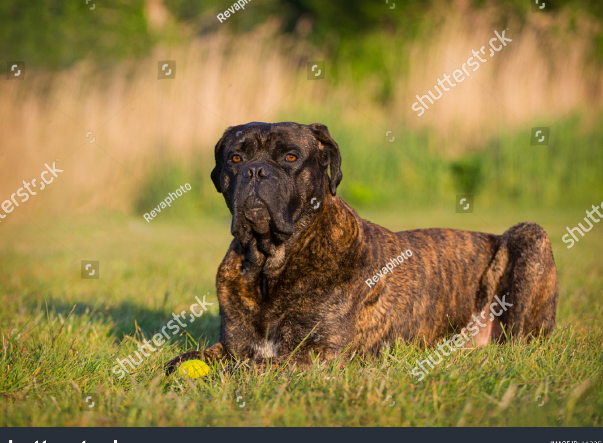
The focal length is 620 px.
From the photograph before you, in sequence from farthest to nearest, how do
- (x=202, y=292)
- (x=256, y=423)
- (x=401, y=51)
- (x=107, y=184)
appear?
(x=401, y=51) > (x=107, y=184) > (x=202, y=292) > (x=256, y=423)

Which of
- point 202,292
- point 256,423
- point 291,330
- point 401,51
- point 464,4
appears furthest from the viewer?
point 464,4

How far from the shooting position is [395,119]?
37.6 feet

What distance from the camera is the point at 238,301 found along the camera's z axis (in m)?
3.53

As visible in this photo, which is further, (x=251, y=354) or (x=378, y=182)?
(x=378, y=182)

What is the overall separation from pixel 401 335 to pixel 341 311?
53 centimetres

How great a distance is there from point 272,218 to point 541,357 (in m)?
1.62

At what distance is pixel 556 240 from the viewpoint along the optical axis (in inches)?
313

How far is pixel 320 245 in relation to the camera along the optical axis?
11.3ft

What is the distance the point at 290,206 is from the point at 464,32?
9786mm

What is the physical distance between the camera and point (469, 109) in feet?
35.0

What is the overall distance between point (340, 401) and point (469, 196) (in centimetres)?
805

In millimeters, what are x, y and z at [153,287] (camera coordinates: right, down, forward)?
(-1373, 612, 5788)

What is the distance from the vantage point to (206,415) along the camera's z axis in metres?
2.59

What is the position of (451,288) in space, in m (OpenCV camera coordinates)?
(0.98, 0.44, 4.04)

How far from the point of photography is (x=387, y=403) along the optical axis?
2.61 m

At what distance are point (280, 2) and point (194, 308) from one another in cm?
1963

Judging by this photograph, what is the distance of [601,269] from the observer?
255 inches

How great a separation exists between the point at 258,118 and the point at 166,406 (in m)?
8.08

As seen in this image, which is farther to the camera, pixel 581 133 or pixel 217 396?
pixel 581 133

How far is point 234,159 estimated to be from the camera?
3.60m

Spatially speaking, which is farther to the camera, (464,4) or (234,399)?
(464,4)

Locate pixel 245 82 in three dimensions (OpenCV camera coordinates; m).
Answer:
(-0.96, -2.40, 10.75)
